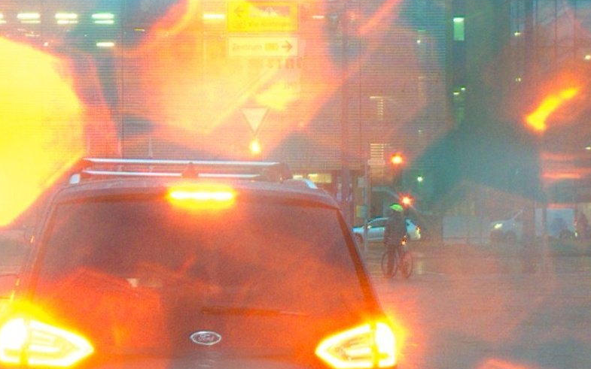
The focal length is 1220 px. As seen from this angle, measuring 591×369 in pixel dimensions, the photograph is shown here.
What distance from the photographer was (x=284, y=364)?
467cm

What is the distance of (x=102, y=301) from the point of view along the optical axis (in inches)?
190

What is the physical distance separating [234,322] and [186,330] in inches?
7.6

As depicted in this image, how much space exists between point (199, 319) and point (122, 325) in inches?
11.9

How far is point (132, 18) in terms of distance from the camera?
27.1 metres

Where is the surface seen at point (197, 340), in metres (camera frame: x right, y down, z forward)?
(-0.38, 0.57, 4.68)

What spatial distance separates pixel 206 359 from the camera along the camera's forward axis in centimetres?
468

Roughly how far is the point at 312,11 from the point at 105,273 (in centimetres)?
2299

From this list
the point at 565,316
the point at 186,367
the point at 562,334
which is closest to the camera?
the point at 186,367

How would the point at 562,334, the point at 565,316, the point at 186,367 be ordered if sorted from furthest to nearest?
the point at 565,316 → the point at 562,334 → the point at 186,367

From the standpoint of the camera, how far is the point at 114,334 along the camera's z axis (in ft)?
15.3

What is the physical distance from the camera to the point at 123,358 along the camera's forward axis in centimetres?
462

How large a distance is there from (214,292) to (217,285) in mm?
36

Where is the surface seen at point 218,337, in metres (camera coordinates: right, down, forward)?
(-0.30, 0.56, 4.67)

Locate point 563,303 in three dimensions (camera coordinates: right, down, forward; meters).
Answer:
(4.13, 1.77, 19.29)

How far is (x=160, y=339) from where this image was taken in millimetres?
4674

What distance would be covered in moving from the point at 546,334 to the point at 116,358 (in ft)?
36.0

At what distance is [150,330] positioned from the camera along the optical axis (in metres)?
4.69

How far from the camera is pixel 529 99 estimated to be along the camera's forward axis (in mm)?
46202

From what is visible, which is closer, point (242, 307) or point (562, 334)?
point (242, 307)

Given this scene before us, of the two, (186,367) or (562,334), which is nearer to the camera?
(186,367)

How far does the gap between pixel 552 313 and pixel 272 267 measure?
43.0 feet

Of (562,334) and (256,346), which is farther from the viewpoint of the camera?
(562,334)
